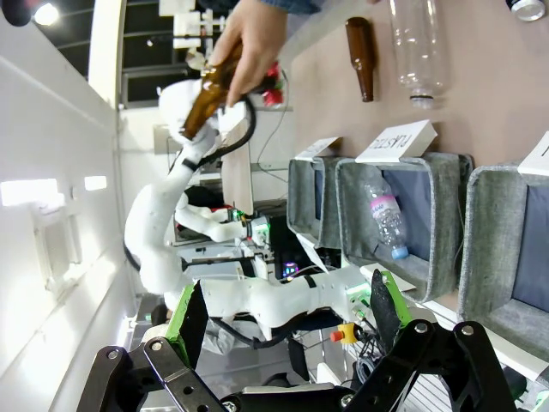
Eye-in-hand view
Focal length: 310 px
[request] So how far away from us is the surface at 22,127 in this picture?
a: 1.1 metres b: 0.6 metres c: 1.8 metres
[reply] c: 1.8 metres
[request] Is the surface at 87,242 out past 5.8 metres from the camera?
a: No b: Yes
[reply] a: No
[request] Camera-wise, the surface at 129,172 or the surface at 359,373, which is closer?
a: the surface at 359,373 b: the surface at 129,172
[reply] a: the surface at 359,373
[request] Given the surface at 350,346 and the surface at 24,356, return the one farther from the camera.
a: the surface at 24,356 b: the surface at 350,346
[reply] a: the surface at 24,356
